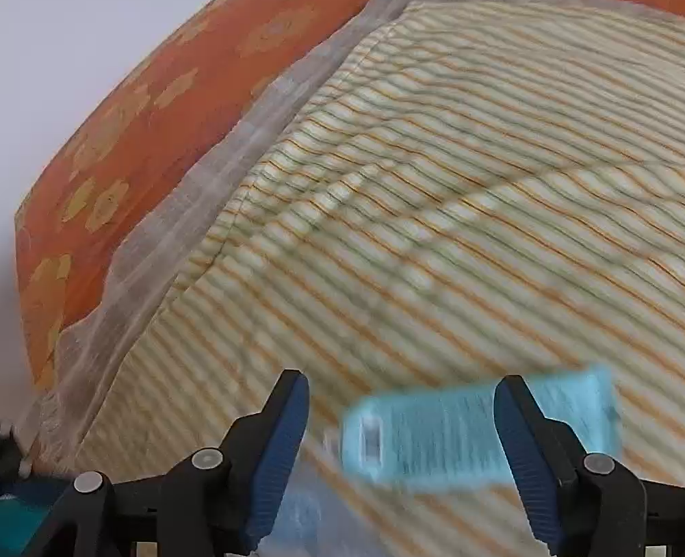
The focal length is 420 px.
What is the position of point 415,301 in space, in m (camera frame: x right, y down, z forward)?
(0.030, 0.010, 0.176)

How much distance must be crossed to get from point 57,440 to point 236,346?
188 mm

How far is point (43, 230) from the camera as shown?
44.9cm

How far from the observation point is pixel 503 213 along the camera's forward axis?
0.578ft

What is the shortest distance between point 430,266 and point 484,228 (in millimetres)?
29

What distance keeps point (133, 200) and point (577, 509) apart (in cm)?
38.7

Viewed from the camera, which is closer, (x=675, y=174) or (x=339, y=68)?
(x=675, y=174)

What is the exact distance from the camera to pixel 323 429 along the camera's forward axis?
6.55 inches

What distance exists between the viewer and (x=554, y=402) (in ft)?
0.430

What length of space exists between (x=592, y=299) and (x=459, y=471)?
3.30 inches

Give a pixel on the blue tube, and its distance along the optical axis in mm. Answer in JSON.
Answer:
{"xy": [447, 437], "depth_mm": 138}

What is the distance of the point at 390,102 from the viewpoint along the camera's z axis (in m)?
0.240

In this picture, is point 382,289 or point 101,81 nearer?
point 382,289

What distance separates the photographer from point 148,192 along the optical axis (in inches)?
13.35

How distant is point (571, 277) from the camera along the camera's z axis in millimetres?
152

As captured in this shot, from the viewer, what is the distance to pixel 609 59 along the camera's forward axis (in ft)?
0.629

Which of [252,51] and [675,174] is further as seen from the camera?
[252,51]

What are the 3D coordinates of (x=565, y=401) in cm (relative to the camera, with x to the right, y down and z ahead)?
(7.8, 4.4, 13.0)
